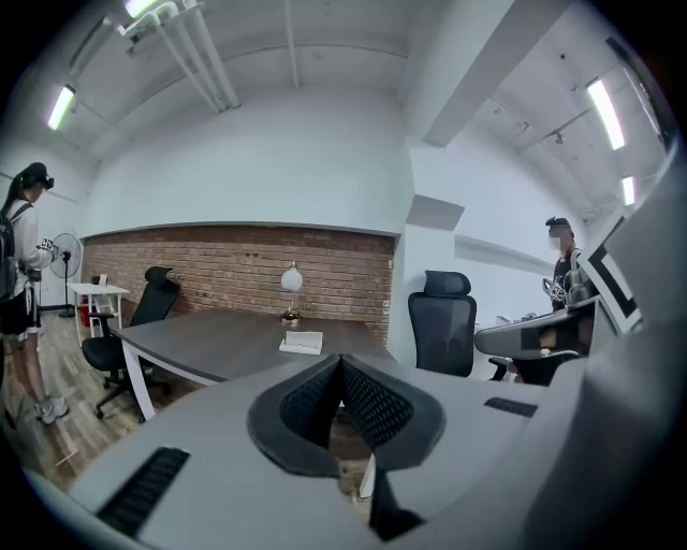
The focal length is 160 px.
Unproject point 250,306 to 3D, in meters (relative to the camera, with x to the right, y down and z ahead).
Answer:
(-0.705, 0.228, 1.163)

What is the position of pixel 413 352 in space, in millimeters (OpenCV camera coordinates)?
(503, 520, 1005)

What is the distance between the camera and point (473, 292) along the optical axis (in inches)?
48.27

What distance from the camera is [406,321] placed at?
3.350ft

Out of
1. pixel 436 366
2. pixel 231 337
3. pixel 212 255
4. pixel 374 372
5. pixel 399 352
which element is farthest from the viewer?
pixel 212 255

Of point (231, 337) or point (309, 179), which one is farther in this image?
point (309, 179)

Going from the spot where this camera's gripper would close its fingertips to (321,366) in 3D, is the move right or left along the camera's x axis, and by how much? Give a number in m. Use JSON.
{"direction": "left", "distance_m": 0.020}

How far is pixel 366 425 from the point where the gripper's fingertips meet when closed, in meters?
0.049

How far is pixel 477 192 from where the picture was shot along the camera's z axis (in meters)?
1.150

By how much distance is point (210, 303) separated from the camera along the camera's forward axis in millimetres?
1141

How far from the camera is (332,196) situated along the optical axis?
1.071 metres

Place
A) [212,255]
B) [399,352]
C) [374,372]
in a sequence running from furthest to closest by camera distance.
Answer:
1. [212,255]
2. [399,352]
3. [374,372]

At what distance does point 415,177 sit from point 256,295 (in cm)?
141.4

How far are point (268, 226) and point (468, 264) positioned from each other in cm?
172.1

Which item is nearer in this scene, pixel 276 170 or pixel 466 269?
pixel 276 170

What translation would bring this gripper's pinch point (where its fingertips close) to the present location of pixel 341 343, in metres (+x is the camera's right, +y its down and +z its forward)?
(-0.003, 0.265, 0.644)

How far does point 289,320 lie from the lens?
99.3 cm

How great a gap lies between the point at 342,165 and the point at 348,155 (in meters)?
0.118

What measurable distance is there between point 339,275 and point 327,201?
1.781 ft

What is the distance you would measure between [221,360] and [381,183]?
1386mm

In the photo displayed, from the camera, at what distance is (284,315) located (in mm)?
1031

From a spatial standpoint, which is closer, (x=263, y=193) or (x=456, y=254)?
(x=263, y=193)

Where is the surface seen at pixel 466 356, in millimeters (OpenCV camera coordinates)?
(817, 512, 840)

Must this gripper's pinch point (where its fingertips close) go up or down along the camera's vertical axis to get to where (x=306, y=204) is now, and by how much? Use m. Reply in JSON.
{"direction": "up", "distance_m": 0.562}

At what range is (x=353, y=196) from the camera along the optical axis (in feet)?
3.546

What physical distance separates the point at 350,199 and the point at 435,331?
1.031m

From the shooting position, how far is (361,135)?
3.592 feet
